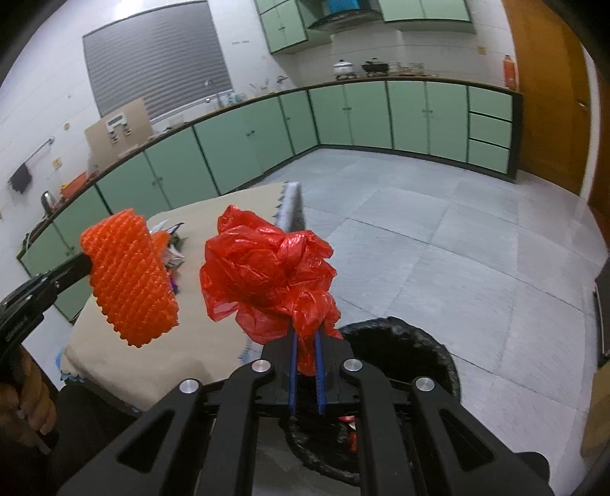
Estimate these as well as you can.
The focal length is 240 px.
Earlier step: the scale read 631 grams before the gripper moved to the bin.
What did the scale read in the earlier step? 631 grams
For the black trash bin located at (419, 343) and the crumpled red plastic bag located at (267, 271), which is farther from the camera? the black trash bin
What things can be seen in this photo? A crumpled plastic bag, a bin, a table with a cloth, an orange bumpy object, cabinets, pots and a window with a blind are in view.
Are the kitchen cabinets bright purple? No, the kitchen cabinets are green.
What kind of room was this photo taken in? A kitchen
